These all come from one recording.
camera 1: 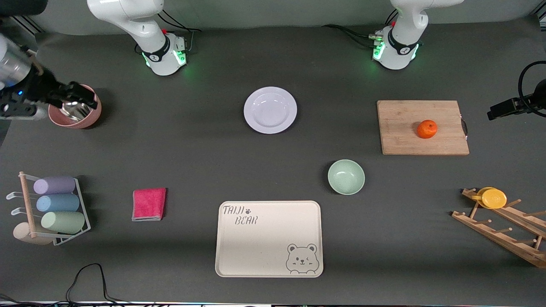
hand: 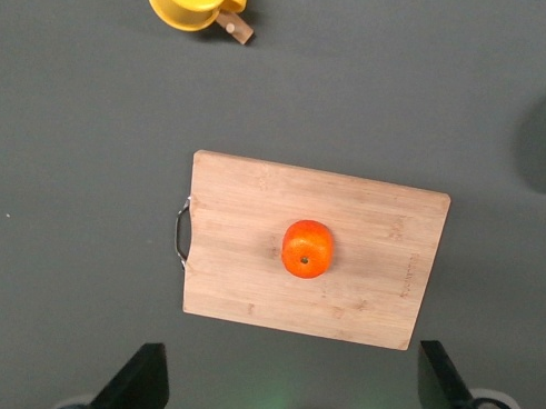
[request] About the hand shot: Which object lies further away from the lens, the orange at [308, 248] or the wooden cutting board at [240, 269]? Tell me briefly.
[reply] The wooden cutting board sits farther back.
